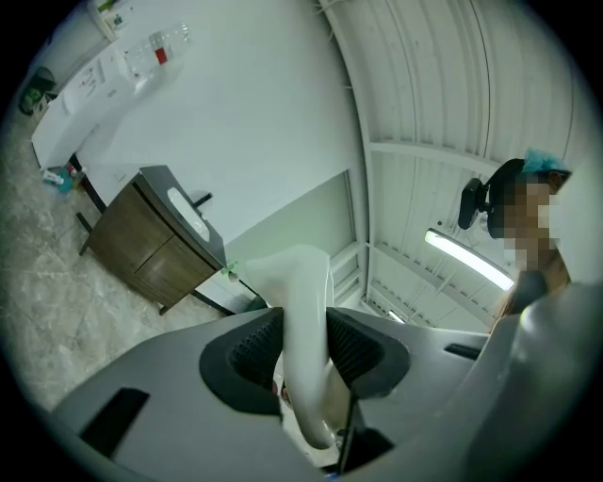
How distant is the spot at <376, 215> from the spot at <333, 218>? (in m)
0.72
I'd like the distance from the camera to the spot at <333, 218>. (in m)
2.15
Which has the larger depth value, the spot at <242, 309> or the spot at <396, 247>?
spot at <396, 247>
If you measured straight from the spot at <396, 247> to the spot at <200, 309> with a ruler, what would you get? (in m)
3.09
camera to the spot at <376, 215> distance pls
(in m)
2.13
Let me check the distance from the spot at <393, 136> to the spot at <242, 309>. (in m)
2.91
